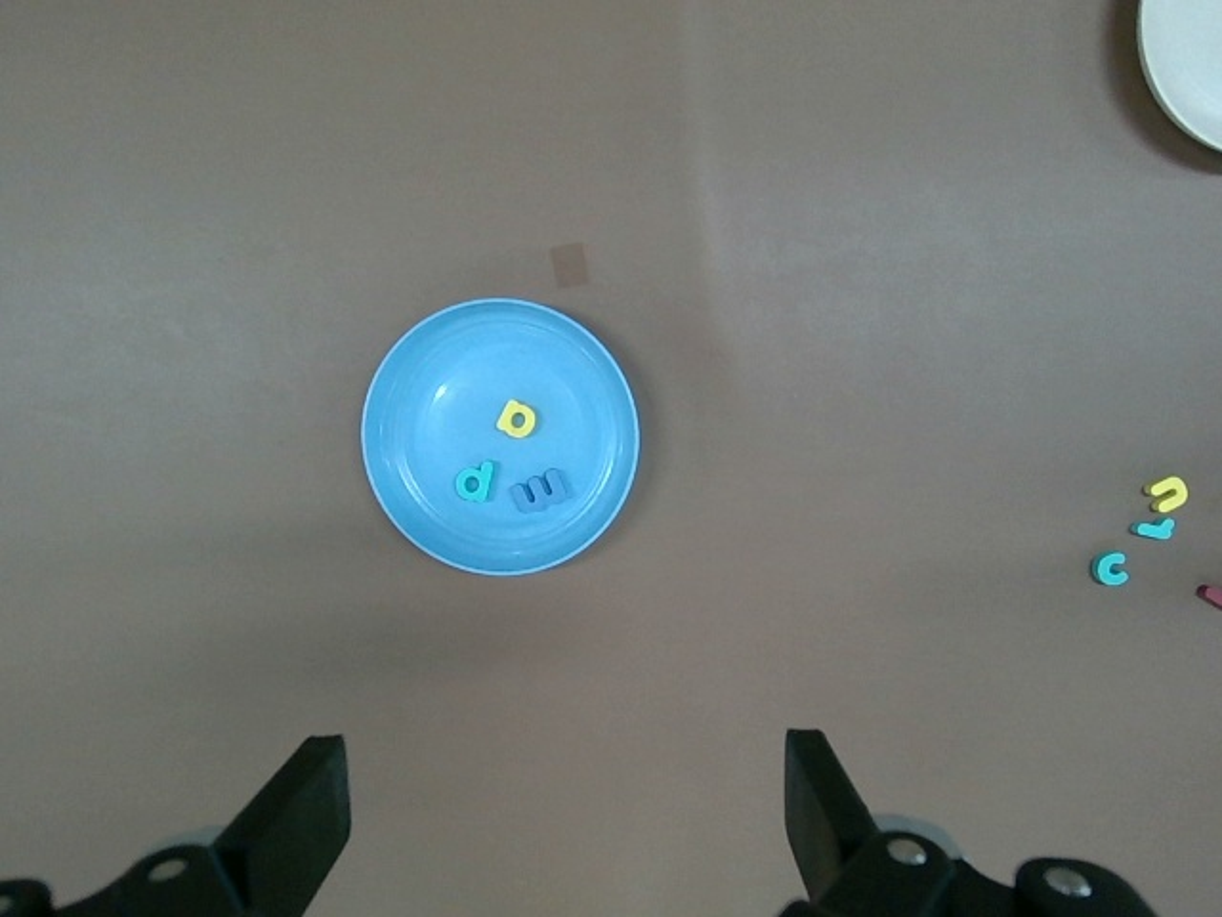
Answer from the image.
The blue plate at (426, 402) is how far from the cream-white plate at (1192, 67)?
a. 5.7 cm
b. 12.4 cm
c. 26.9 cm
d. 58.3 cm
d. 58.3 cm
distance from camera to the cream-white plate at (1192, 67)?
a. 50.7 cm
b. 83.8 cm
a. 50.7 cm
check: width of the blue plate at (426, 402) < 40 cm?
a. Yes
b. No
a. Yes
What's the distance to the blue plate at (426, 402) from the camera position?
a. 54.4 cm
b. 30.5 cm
a. 54.4 cm
